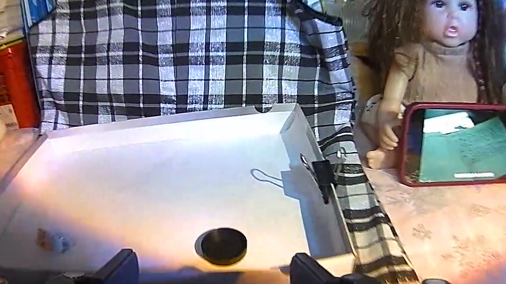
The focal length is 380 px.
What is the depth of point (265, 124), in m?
0.411
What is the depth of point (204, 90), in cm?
42.7
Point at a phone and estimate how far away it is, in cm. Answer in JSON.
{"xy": [449, 143], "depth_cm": 29.9}
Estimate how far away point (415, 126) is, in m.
0.300
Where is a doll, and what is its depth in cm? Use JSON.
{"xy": [435, 41], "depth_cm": 32.0}
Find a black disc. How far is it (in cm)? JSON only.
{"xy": [223, 247], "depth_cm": 27.0}
